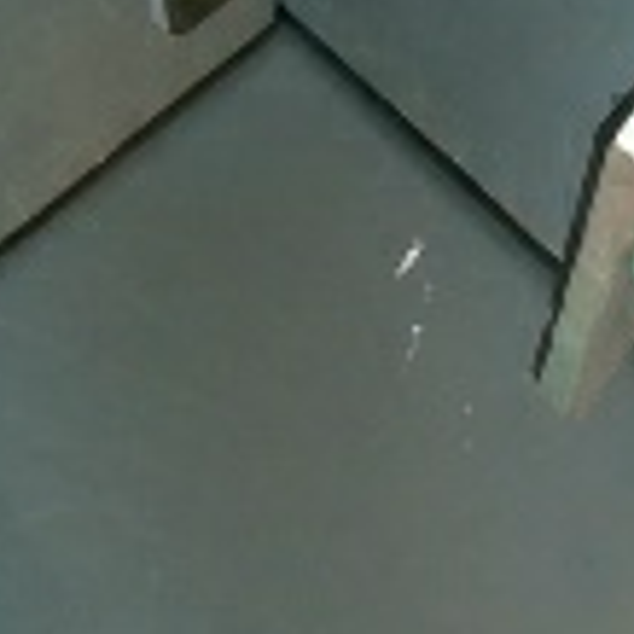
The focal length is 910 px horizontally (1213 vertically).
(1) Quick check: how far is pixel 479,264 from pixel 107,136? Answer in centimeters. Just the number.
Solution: 16.3
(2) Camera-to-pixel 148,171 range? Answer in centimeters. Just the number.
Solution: 39.9
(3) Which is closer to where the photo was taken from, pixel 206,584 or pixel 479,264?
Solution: pixel 206,584
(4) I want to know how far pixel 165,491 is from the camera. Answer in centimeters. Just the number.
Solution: 32.5
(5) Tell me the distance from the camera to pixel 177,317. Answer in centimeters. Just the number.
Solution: 36.2
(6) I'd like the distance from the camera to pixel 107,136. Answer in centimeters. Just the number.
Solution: 39.2
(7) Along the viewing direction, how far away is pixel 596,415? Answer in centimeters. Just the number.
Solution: 34.3
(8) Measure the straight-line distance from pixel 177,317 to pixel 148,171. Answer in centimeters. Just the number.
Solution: 6.3
